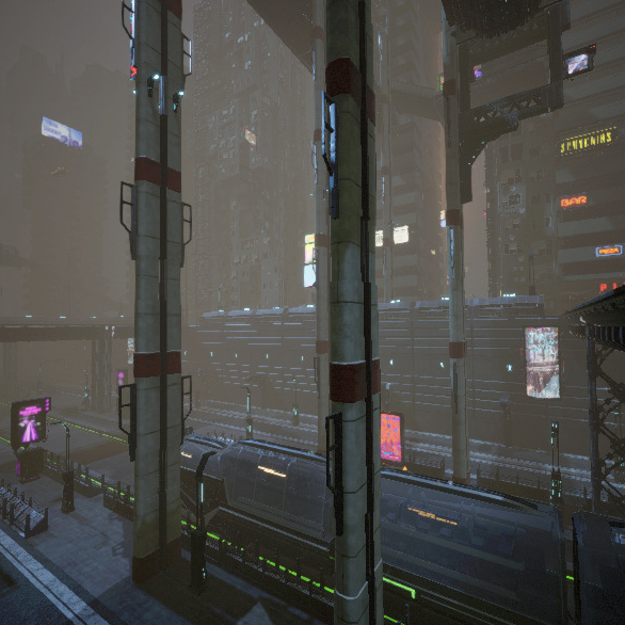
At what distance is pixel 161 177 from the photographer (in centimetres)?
1661

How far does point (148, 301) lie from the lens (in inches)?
623

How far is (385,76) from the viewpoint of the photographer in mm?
42996

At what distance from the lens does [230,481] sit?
19.3 meters

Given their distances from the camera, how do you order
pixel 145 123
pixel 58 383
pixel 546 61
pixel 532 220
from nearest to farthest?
pixel 145 123, pixel 546 61, pixel 532 220, pixel 58 383

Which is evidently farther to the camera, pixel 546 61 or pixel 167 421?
pixel 546 61

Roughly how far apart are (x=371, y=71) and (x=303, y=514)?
63.9ft

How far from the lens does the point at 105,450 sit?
1395 inches

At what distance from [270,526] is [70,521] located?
1318 cm

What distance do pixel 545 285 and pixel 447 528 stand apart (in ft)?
123

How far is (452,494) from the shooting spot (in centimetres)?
1282

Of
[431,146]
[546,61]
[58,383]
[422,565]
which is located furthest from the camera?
[58,383]

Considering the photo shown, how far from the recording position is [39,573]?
631 inches

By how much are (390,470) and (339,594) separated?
5608 mm

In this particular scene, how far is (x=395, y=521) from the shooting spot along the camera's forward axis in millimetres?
13463

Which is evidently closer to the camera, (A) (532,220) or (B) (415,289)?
(A) (532,220)

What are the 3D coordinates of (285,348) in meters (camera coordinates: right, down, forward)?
(-3.67, 4.89, 46.55)

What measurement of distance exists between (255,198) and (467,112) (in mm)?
48822

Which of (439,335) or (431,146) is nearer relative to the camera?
(439,335)

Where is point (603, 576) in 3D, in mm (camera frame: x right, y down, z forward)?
(9461, 8590, 10807)

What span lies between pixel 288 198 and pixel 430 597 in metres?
69.4

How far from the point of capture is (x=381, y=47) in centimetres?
4290

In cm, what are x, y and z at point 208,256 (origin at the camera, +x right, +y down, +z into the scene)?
(-2209, -1190, 7336)
